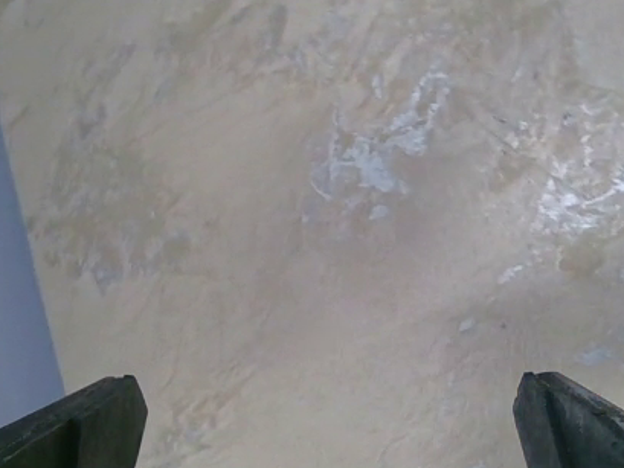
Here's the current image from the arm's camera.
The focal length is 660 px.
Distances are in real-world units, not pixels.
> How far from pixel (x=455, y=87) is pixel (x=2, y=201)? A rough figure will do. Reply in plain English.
Around 316 millimetres.
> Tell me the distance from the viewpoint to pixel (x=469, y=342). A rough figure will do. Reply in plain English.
The camera is 215 millimetres from pixel (x=469, y=342).
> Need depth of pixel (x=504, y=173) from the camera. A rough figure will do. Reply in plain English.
Maybe 211 millimetres.
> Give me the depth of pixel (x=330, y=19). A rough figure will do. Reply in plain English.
Approximately 259 millimetres.
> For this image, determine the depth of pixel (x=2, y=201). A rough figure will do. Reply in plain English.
Its depth is about 426 millimetres.
